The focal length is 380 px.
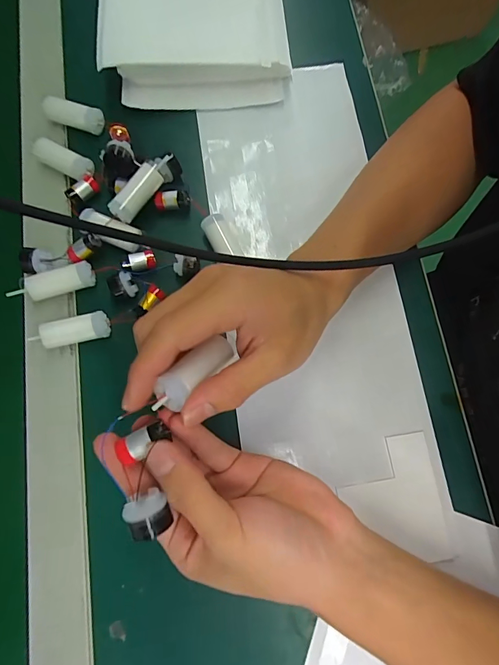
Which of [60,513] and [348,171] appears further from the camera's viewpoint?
[348,171]

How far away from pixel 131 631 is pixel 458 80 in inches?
18.38

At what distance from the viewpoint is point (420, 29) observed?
4.187ft

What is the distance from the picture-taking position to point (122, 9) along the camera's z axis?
2.070ft

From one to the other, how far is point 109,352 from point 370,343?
209 millimetres

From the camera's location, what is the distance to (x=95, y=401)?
0.308 metres

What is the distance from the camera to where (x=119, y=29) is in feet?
2.268

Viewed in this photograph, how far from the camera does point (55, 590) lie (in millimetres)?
260

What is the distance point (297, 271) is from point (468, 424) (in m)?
0.202

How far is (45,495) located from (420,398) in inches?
11.40

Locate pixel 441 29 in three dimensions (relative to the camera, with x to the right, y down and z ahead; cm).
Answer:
(64.1, -100.9, 130.5)

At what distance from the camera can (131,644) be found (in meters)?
0.256

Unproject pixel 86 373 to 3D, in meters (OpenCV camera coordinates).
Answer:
(-0.130, 0.034, 0.311)

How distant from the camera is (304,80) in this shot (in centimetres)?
39.6

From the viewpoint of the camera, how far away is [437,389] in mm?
301

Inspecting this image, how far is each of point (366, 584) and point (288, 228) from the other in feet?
0.884

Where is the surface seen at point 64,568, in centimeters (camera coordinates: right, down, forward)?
(-12.9, 16.4, 26.6)

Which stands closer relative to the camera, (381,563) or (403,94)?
(381,563)

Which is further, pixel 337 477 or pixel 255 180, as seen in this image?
pixel 255 180

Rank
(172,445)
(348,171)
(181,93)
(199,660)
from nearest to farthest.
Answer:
(172,445) → (199,660) → (348,171) → (181,93)

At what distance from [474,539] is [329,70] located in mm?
443

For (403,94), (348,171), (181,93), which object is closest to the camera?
(348,171)

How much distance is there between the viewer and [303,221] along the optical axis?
0.344 metres
